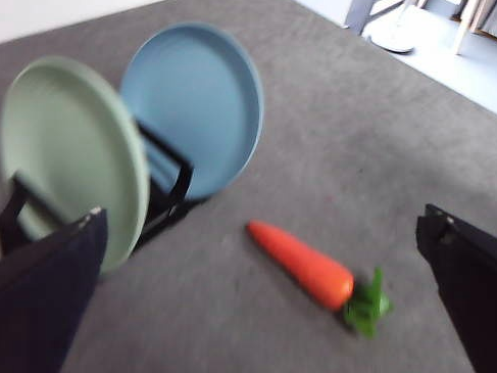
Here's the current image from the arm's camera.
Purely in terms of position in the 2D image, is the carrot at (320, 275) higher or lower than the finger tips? lower
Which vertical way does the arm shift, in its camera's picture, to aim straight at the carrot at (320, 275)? down
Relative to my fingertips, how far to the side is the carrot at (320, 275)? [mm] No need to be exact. right 58
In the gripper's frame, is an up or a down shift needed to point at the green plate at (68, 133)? down
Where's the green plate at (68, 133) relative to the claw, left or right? left
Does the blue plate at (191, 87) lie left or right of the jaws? left
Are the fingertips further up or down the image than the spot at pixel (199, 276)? up
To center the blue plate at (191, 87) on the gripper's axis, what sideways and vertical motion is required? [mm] left 90, then down 79
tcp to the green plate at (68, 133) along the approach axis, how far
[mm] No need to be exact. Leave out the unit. 326
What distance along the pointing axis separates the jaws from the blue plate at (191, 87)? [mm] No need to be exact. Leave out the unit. 430
